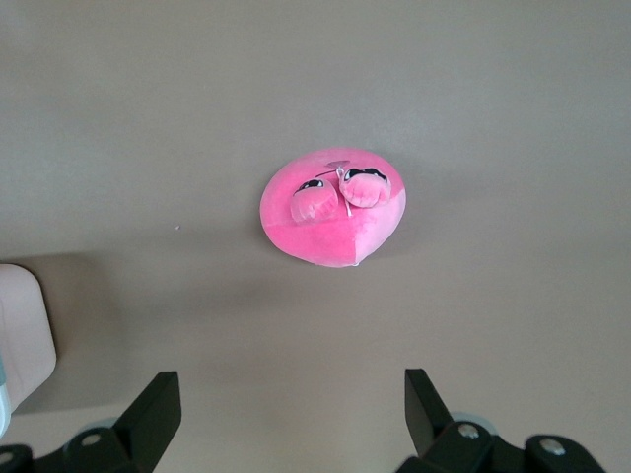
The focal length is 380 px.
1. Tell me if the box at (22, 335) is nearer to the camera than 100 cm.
yes
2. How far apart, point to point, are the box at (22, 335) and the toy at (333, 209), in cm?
It comes to 47.7 cm.
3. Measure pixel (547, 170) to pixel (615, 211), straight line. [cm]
Close to 12.6 cm.
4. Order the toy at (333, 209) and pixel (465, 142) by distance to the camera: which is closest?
Pretty sure it's the toy at (333, 209).
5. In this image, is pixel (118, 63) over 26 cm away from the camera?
yes
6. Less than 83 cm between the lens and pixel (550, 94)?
yes
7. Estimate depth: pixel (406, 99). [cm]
Roughly 54.8 cm.
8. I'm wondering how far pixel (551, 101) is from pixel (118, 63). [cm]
~62.4 cm
